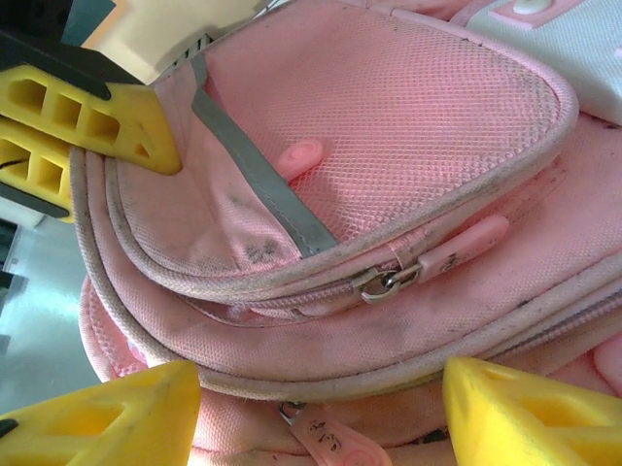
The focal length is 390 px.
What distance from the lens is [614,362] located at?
3.58 inches

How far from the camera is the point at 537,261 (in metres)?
0.091

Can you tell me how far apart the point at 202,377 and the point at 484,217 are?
3.04 inches

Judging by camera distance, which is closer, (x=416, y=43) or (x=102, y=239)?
(x=102, y=239)

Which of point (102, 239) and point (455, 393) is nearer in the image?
point (455, 393)

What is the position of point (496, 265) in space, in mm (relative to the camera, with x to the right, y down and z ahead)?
(45, 7, 93)

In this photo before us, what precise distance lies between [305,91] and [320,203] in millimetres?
68

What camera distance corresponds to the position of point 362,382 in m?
0.084

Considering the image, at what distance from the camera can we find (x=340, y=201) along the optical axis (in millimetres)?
108

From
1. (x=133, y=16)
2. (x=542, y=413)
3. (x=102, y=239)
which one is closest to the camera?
(x=542, y=413)

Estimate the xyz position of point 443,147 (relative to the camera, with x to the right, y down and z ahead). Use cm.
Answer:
(3.7, -2.5, 10.6)

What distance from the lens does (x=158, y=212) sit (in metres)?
0.127

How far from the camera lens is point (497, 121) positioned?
0.110 m

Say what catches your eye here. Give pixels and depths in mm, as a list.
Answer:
- metal slider [389, 282]: 88 mm

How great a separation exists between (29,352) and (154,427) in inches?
23.80

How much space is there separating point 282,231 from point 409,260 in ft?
0.111

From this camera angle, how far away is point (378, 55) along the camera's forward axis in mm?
153

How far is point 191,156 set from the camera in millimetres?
156
